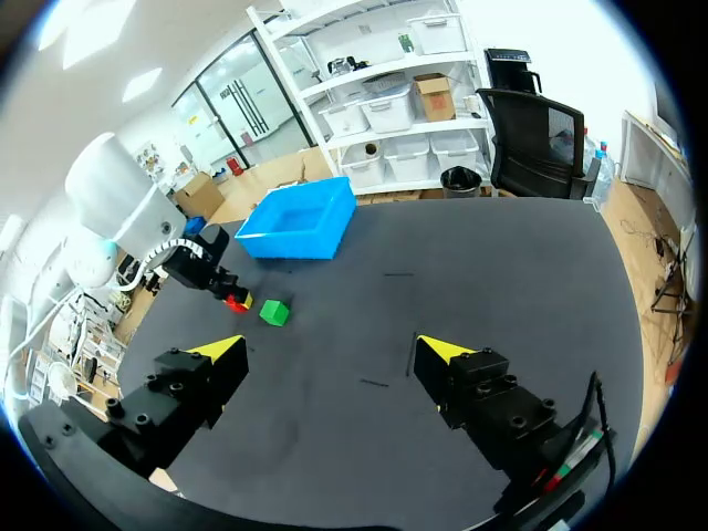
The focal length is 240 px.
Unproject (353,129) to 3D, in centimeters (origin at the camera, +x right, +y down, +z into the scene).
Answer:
(8.0, -82.8, 134.6)

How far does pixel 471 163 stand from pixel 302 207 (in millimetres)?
1206

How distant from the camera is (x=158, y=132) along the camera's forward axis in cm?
335.2

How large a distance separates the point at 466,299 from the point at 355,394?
0.182m

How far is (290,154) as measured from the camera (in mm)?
3396

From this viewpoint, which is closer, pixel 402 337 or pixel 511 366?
pixel 511 366

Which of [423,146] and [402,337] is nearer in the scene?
[402,337]

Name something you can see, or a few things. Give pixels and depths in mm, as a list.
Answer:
- green cube (273, 313): 340 mm

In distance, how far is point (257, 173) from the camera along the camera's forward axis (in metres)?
3.417

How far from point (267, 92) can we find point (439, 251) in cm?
374.0

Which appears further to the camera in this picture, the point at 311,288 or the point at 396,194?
the point at 396,194

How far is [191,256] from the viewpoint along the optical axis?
0.288m

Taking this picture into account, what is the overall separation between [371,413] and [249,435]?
180 millimetres

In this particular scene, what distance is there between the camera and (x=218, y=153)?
3780mm

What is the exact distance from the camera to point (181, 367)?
0.060 metres

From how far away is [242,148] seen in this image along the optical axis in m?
3.642

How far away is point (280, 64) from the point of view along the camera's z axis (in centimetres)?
106.1

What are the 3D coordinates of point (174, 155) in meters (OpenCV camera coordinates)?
(-3.610, -2.236, 3.754)
